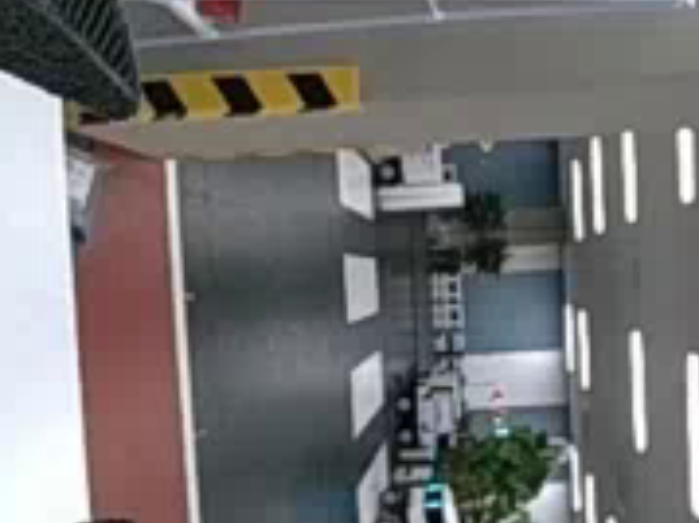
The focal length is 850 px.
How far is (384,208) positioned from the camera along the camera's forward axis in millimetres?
9418

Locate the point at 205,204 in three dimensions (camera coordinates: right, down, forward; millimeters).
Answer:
(-573, -226, 3600)

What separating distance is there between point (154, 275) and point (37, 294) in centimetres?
251.1

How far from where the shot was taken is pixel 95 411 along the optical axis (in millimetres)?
2515

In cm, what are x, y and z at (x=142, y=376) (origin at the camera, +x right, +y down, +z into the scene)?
(-66.2, 38.1, 286.1)

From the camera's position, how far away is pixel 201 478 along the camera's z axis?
3.31 m

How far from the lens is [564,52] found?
203.8 centimetres

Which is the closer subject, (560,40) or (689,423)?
(560,40)

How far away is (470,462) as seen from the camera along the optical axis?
9282 mm

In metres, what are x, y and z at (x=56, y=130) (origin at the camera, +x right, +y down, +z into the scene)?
(-0.190, -0.085, 0.597)

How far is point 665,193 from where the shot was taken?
7.02 m

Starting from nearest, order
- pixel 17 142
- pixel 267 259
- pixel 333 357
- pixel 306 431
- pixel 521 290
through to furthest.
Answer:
pixel 17 142
pixel 267 259
pixel 306 431
pixel 333 357
pixel 521 290

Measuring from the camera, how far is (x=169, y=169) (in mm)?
3233

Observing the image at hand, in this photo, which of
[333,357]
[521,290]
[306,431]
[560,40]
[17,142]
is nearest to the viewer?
[17,142]

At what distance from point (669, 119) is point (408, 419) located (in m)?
7.64

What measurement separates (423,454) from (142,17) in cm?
787.2

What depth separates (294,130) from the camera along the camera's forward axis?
2490 millimetres

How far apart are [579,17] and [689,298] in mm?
4939

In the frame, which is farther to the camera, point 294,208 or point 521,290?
point 521,290

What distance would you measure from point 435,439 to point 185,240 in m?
6.80

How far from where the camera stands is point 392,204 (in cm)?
939.4

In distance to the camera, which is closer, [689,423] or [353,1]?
[353,1]

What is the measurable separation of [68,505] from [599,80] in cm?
176.5
